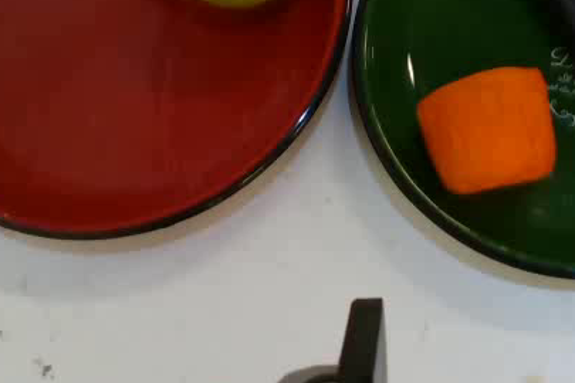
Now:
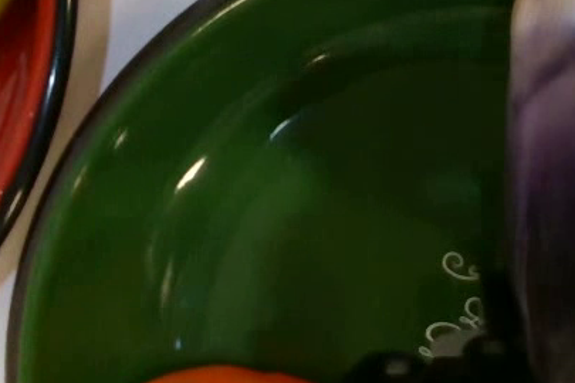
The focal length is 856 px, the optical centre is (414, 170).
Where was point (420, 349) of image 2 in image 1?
[552, 60]
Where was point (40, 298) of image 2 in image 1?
[368, 69]
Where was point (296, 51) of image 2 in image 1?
out of view
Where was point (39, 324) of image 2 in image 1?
[371, 82]
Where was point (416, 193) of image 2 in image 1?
out of view
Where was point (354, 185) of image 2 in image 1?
out of view
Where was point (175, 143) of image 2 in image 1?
out of view
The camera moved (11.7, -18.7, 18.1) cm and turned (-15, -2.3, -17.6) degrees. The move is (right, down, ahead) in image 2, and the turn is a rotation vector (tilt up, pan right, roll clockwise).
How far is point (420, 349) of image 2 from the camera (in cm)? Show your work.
Match in image 1: (552, 60)
Lens distortion: small
Corrected for the turn = (552, 60) rotated by (15, 2.3, 17.6) degrees = (662, -122)
Disparity in y = -122 - 349 = -471 px
Pixels from centre = -122 - 170 = -292 px
Depth = (focal length * move down - pixels from centre * move ahead) / disparity = (856 * (-18.7) - (-292) * 18.1) / (-471) = (-16007.2 - (-5285.2)) / (-471) = -10722 / (-471) = 22.8 cm
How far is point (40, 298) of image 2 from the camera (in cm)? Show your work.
Match in image 1: (368, 69)
Lens distortion: small
Corrected for the turn = (368, 69) rotated by (15, 2.3, 17.6) degrees = (471, -172)
Disparity in y = -172 - 298 = -470 px
Pixels from centre = -172 - 170 = -342 px
Depth = (focal length * move down - pixels from centre * move ahead) / disparity = (856 * (-18.7) - (-342) * 18.1) / (-470) = (-16007.2 - (-6190.2)) / (-470) = -9817 / (-470) = 20.9 cm
